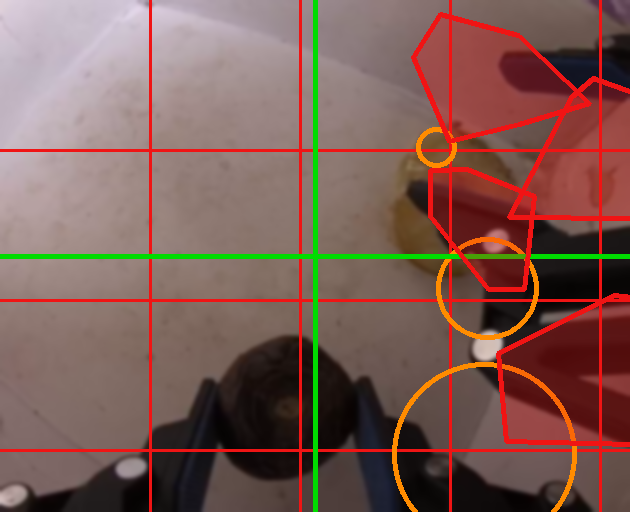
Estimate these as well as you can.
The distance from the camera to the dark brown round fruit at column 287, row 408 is 104 millimeters.
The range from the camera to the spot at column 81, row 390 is 148 millimeters.
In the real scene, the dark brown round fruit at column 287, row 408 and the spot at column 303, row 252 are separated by 85 millimeters, point to point.
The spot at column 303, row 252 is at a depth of 177 millimeters.
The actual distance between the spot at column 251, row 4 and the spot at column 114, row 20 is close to 97 millimeters.
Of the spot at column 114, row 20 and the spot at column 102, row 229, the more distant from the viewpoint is the spot at column 114, row 20.
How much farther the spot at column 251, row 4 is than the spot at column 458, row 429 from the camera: 49 millimeters.
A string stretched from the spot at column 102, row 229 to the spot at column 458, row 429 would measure 184 millimeters.
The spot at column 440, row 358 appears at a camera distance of 165 millimeters.
